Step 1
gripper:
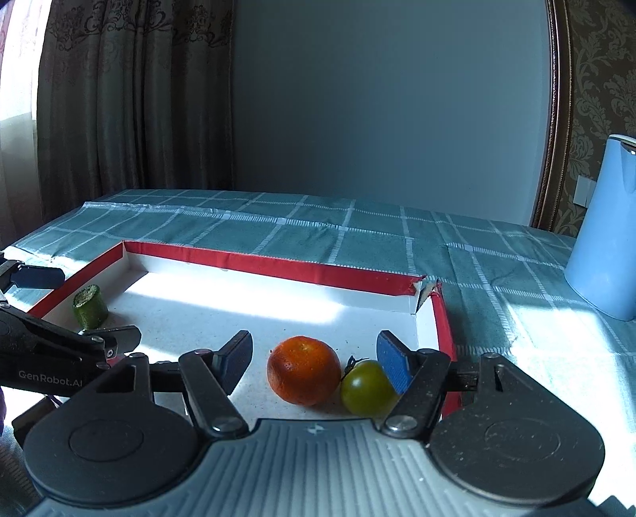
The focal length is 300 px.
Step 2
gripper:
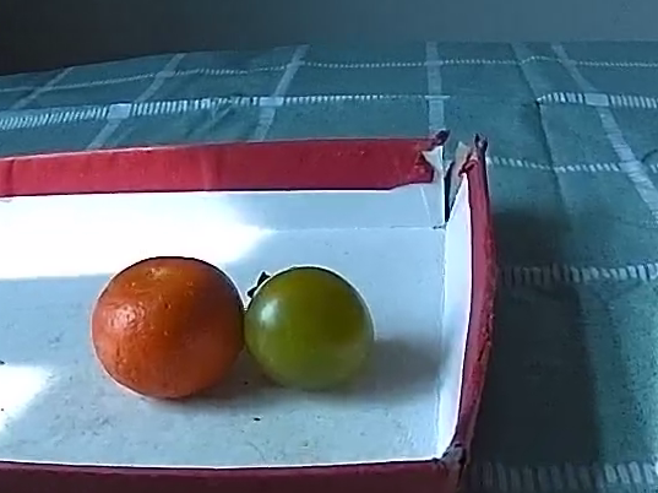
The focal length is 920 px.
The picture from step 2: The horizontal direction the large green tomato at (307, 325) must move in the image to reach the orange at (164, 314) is left.
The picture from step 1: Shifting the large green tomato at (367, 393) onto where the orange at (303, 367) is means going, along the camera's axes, 3.6 cm to the left, 1.4 cm up and 0.7 cm forward.
